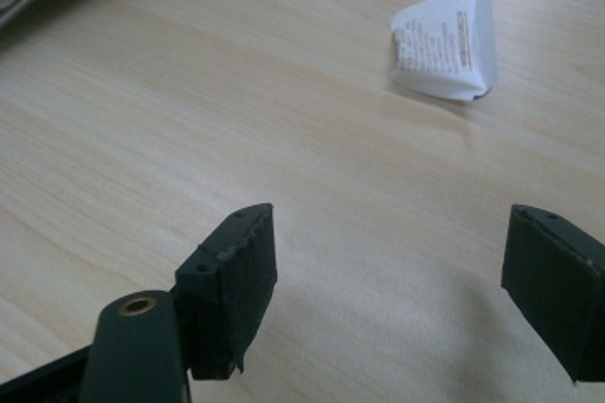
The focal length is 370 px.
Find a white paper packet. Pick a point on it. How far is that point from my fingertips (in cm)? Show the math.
Where the fingertips would meet: pixel (384, 229), depth ≈ 11.2 cm
White paper packet: pixel (441, 29), depth ≈ 16.9 cm
Forward = object depth − fingertip depth = 16.9 − 11.2 = 5.7 cm
Right of the fingertips ≈ 3.1 cm
Down from the fingertips ≈ -8.9 cm
Distance = √(forward² + right² + down²) = √(5.7² + 3.1² + (-8.9)²) = 11.0 cm
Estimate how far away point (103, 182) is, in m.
0.14
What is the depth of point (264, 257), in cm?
8.6
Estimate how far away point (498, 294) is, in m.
0.12
